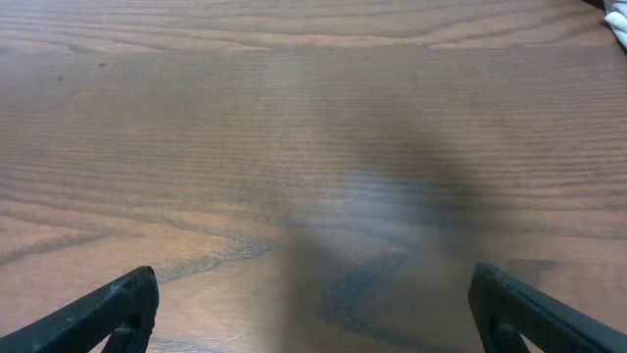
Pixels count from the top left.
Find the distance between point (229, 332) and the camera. 16.9 centimetres, roughly.
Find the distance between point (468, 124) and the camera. 22.7 centimetres, roughly.
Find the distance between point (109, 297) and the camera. 7.8 centimetres, roughly.
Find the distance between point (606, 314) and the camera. 16.0 centimetres, roughly.
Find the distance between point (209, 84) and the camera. 26.6 centimetres, roughly.
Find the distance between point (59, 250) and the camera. 20.1 centimetres, roughly.
